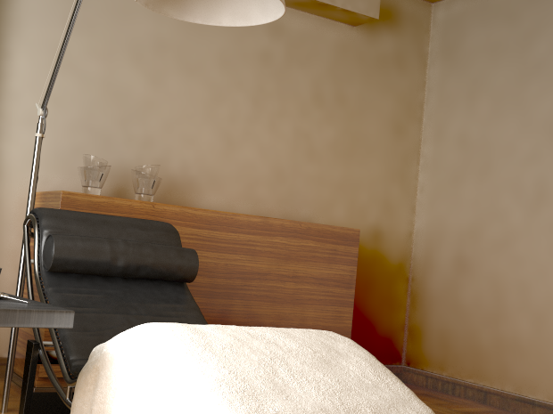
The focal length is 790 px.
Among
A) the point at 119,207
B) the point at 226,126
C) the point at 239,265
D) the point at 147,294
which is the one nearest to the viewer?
the point at 147,294

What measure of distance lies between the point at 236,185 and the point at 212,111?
1.43 feet

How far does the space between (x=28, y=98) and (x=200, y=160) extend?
0.98m

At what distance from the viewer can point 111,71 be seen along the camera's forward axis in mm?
4019

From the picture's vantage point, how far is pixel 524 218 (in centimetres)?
440

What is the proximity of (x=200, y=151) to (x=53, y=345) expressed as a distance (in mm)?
1839

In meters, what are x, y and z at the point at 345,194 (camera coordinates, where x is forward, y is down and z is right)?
(4.83, -0.08, 0.42)

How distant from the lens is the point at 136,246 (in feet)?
9.30

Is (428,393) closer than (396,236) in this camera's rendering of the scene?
Yes

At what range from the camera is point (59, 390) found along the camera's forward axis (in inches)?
94.1

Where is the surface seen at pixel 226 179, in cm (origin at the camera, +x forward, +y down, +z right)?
(439, -15, -28)

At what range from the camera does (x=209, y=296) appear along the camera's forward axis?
12.6 feet

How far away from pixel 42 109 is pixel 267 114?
1.67 meters

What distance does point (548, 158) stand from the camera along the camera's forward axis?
431 cm

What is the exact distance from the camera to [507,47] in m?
4.64

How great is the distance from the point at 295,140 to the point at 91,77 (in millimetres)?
1277

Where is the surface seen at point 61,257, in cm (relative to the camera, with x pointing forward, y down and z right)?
(267, 17, -73)

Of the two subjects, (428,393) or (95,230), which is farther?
(428,393)

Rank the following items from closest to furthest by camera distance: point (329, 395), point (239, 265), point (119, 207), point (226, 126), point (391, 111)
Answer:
point (329, 395) → point (119, 207) → point (239, 265) → point (226, 126) → point (391, 111)

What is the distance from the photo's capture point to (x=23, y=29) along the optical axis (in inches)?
149

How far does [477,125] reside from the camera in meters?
4.76

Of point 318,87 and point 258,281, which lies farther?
point 318,87

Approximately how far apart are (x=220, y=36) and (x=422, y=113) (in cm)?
154
